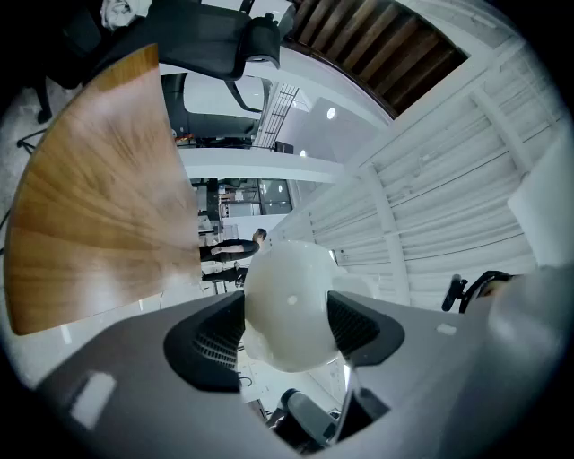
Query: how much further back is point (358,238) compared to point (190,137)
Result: 0.99m
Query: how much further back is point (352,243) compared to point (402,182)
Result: 0.83m
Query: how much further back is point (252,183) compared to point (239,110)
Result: 6.05m
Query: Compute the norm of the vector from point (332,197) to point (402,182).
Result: 1.33m
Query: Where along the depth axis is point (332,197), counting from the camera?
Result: 2.55m
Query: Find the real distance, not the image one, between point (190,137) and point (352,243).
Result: 2.71m
